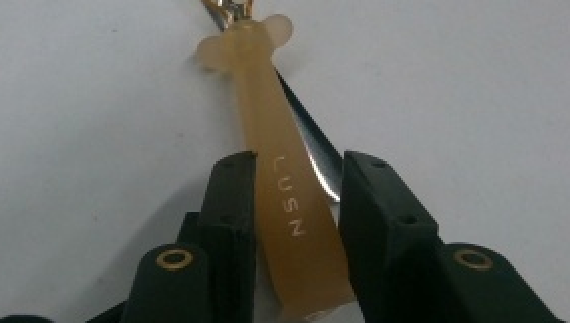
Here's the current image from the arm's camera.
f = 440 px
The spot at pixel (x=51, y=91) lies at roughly 11 cm from the camera.
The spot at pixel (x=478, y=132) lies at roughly 13 cm from the camera.
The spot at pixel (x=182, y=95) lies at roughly 12 cm from the camera.
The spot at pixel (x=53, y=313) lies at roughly 9 cm from the camera.
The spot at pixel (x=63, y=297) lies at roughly 10 cm from the camera.
